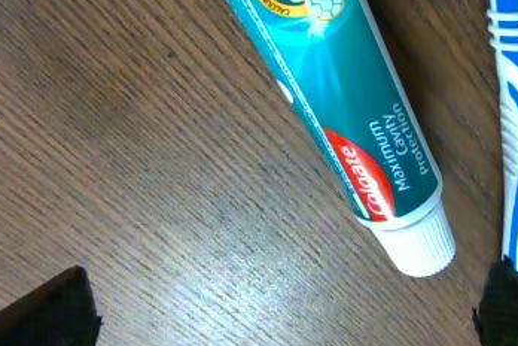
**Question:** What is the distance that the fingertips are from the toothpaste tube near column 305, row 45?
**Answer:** 4.8cm

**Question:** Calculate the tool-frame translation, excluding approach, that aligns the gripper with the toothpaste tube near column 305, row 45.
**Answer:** 0.3cm right, then 4.6cm up

